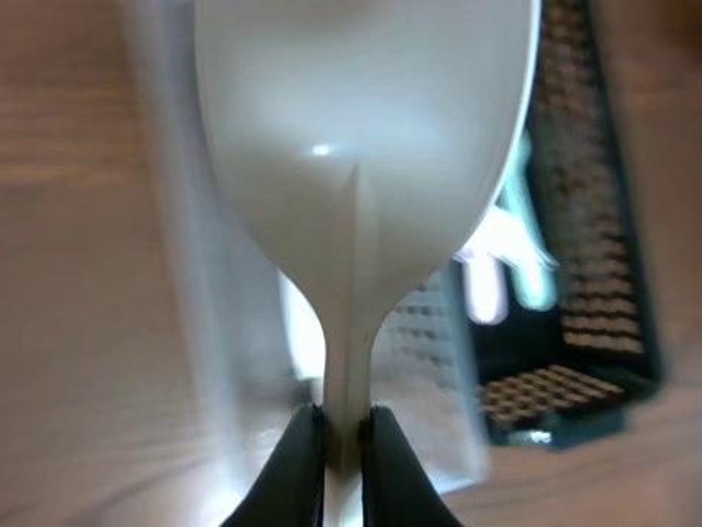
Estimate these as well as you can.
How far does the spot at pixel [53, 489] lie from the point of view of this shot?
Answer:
Approximately 27.3 centimetres.
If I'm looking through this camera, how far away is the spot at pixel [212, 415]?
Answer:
Close to 29.8 centimetres.
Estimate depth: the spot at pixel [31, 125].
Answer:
Depth: 28.0 centimetres.
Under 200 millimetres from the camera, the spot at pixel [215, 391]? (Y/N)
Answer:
N
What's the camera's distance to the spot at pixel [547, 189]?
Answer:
Somewhere near 33.1 centimetres.
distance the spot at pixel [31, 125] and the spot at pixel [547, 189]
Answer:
It's about 33.5 centimetres.
